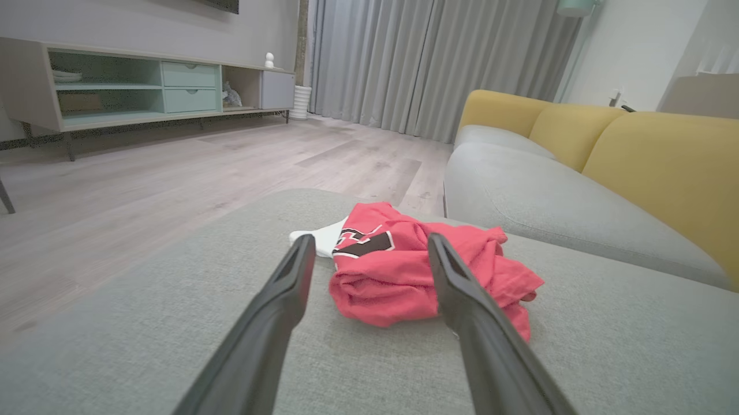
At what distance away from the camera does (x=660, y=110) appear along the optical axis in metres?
1.44

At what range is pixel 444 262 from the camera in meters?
0.09

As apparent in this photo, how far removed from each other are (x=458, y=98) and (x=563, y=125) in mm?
1768

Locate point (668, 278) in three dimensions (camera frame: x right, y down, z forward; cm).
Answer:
(43.1, 8.4, 39.0)

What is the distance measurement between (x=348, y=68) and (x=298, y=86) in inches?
34.87

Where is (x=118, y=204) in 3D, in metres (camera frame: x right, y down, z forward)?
(-0.965, -0.064, 1.042)

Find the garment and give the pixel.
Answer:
(399, 271)

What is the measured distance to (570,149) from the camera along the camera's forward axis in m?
1.64

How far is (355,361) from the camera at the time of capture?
0.663 feet

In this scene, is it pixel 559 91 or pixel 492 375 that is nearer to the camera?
pixel 492 375

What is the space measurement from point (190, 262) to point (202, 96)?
2018 mm

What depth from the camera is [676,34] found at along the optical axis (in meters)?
1.43

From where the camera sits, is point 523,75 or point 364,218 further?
point 523,75

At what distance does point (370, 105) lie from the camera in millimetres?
3672

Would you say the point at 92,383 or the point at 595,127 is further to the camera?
the point at 595,127

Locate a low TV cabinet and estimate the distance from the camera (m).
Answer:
(144,86), 1.502 m

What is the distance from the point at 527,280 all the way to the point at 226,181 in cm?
143.3

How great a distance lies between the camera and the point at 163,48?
1802 millimetres

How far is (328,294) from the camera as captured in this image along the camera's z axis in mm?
256
